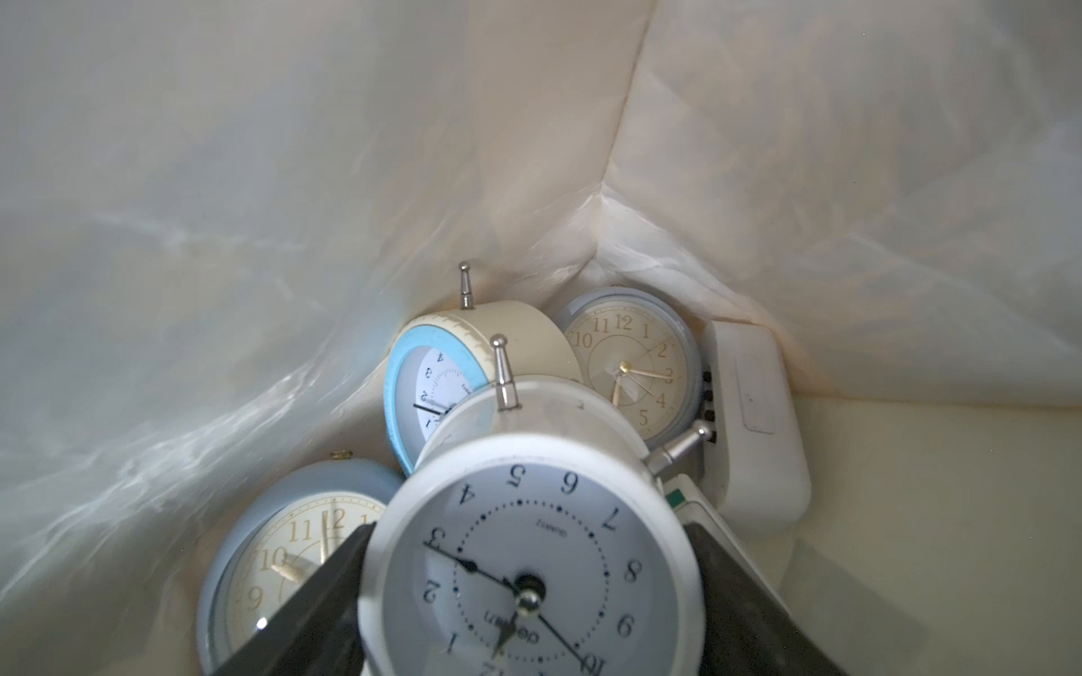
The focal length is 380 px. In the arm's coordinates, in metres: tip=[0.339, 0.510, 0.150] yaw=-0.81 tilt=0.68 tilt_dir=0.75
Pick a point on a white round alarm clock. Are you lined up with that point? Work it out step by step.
White round alarm clock: at (526, 561)
Spot straight below the gripper: (532, 547)
Gap right in the image: about -0.001 m
Gap up in the image: about 0.001 m
Image right, in the arm's axes = (cos(yaw), sin(yaw)) = (cos(-0.81), sin(-0.81)) = (0.689, -0.724)
Image up, in the arm's axes = (-sin(yaw), cos(yaw)) = (0.724, 0.689)
Move = gap right * image right + gap up * image up = -0.001 * (0.689, -0.724) + 0.001 * (0.724, 0.689) = (0.000, 0.001) m
Target = tip + move = (0.339, 0.510) + (0.000, 0.001) = (0.339, 0.511) m
Distance to move = sqrt(0.000^2 + 0.001^2) = 0.001 m
Lined up (within 0.02 m)? 0.001 < 0.02, so yes
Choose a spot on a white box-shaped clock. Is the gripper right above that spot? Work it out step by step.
White box-shaped clock: at (754, 422)
Spot straight below the gripper: (532, 547)
Gap right in the image: about 0.098 m
Gap up in the image: about 0.029 m
Image right, in the arm's axes = (cos(yaw), sin(yaw)) = (cos(-0.81), sin(-0.81)) = (0.689, -0.724)
Image up, in the arm's axes = (-sin(yaw), cos(yaw)) = (0.724, 0.689)
Move = gap right * image right + gap up * image up = 0.098 * (0.689, -0.724) + 0.029 * (0.724, 0.689) = (0.089, -0.051) m
Target = tip + move = (0.339, 0.510) + (0.089, -0.051) = (0.428, 0.459) m
Distance to move = sqrt(0.089^2 + (-0.051)^2) = 0.103 m
Lined up (within 0.02 m)? 0.103 >= 0.02, so no
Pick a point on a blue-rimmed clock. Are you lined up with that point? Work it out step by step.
Blue-rimmed clock: at (422, 385)
Spot straight below the gripper: (532, 547)
Gap right in the image: about -0.047 m
Gap up in the image: about 0.043 m
Image right, in the arm's axes = (cos(yaw), sin(yaw)) = (cos(-0.81), sin(-0.81)) = (0.689, -0.724)
Image up, in the arm's axes = (-sin(yaw), cos(yaw)) = (0.724, 0.689)
Move = gap right * image right + gap up * image up = -0.047 * (0.689, -0.724) + 0.043 * (0.724, 0.689) = (-0.001, 0.064) m
Target = tip + move = (0.339, 0.510) + (-0.001, 0.064) = (0.338, 0.574) m
Distance to move = sqrt((-0.001)^2 + 0.064^2) = 0.064 m
Lined up (within 0.02 m)? 0.064 >= 0.02, so no
